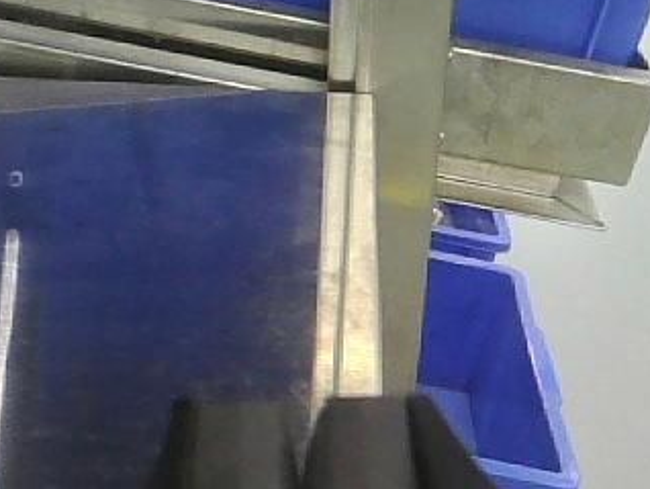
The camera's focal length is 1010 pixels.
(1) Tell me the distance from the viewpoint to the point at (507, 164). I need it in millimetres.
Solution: 596 mm
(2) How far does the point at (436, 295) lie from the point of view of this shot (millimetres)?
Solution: 1167 mm
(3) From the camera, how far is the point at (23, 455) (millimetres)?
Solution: 278 mm
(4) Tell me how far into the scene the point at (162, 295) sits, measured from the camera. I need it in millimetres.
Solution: 354 mm
